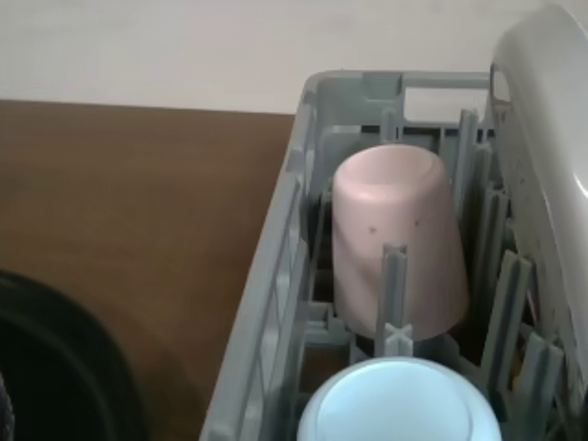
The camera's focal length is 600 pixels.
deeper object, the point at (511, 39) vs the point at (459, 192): point at (459, 192)
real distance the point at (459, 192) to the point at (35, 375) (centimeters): 29.0
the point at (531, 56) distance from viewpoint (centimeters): 17.7
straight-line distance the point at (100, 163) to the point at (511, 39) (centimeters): 43.5
